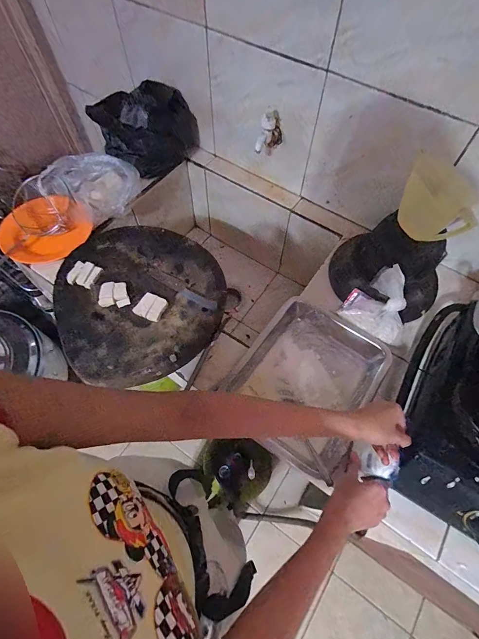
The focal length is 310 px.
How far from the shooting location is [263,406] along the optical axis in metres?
0.385

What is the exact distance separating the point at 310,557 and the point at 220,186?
0.948 metres

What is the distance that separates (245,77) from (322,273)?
0.473m

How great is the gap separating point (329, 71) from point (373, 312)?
478 millimetres

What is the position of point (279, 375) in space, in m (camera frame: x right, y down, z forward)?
(0.081, 0.114, 0.632)

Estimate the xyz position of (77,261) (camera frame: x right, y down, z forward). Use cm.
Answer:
(-35.1, -12.6, 69.4)

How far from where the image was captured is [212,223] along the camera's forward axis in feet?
3.612

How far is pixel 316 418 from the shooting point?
390 millimetres

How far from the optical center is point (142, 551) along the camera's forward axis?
0.217 m

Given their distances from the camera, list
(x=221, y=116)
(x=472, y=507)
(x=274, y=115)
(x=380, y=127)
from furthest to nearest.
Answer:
(x=221, y=116) → (x=274, y=115) → (x=380, y=127) → (x=472, y=507)

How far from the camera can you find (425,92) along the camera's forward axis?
557 mm

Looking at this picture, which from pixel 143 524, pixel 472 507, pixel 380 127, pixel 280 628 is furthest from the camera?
pixel 380 127

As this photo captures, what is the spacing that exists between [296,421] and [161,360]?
12.10 inches

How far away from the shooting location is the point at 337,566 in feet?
3.630

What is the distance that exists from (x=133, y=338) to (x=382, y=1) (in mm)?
706

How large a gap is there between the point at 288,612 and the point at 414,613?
3.491ft

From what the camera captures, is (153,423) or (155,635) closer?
(155,635)

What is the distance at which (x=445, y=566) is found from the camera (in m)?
0.490

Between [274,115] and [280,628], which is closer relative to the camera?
[280,628]

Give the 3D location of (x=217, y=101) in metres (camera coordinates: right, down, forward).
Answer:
(-0.057, -0.564, 0.829)

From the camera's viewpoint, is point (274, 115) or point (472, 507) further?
point (274, 115)

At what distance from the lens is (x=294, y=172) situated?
2.789 feet

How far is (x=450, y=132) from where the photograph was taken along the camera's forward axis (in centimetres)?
56.2
